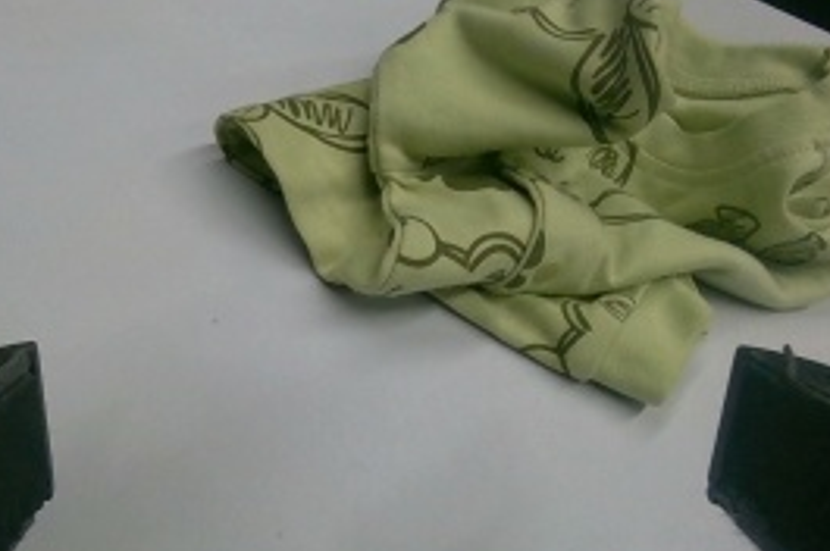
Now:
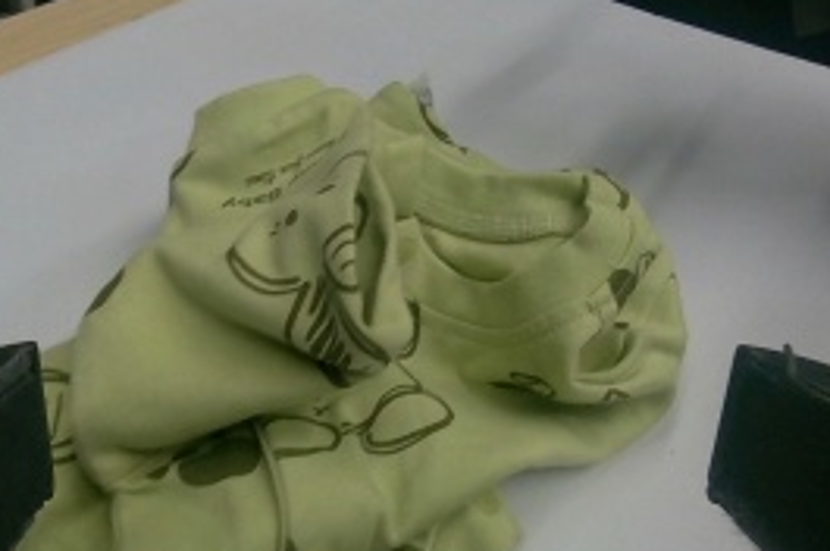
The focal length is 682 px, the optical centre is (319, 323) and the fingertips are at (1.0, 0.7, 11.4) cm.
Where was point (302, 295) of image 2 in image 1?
[596, 43]
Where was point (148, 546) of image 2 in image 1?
[420, 212]
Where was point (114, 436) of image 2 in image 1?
[407, 128]
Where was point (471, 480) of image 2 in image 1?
[684, 257]
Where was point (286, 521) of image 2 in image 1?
[542, 217]
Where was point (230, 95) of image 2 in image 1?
out of view
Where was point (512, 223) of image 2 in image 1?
[746, 82]
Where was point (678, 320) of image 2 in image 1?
out of view
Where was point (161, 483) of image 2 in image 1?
[427, 184]
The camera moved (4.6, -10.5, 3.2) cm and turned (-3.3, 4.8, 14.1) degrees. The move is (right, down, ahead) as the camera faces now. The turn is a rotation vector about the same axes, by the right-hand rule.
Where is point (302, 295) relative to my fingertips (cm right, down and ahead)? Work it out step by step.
Match in image 1: (596, 43)
Lens distortion: small
Without the rotation = (596, 43) rotated by (3.3, -4.8, -14.1) degrees = (458, -49)
Disparity in y = -49 - 295 = -344 px
Pixels from centre = -49 - 323 = -372 px
Depth = (focal length · move down - pixels from centre · move ahead) / disparity = (682 · (-10.5) - (-372) · 3.2) / (-344) = (-7161 - (-1190.4)) / (-344) = -5970.6 / (-344) = 17.4 cm
Right of the camera = (x - centre x) · depth / focal length = (302 - 319) · 17.4 / 682 = -0.4 cm
Down from the camera = (y - centre y) · depth / focal length = (295 - 323) · 17.4 / 682 = -0.7 cm
Offset = (right, down, depth) - fingertips = (-0.4, -0.7, 17.4) - (1.0, 0.7, 11.4) = (-1.4, -1.4, 6.0) cm
Would closing now pinch that exact spot? no
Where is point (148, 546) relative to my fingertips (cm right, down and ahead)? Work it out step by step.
Match in image 1: (420, 212)
Lens distortion: small
Without the rotation = (420, 212) rotated by (3.3, -4.8, -14.1) degrees = (329, 158)
Disparity in y = 158 - 546 = -388 px
Pixels from centre = 158 - 323 = -165 px
Depth = (focal length · move down - pixels from centre · move ahead) / disparity = (682 · (-10.5) - (-165) · 3.2) / (-388) = (-7161 - (-528)) / (-388) = -6633 / (-388) = 17.1 cm
Right of the camera = (x - centre x) · depth / focal length = (148 - 319) · 17.1 / 682 = -4.3 cm
Down from the camera = (y - centre y) · depth / focal length = (546 - 323) · 17.1 / 682 = 5.6 cm
Offset = (right, down, depth) - fingertips = (-4.3, 5.6, 17.1) - (1.0, 0.7, 11.4) = (-5.3, 4.9, 5.7) cm
Would closing now pinch that exact spot? no
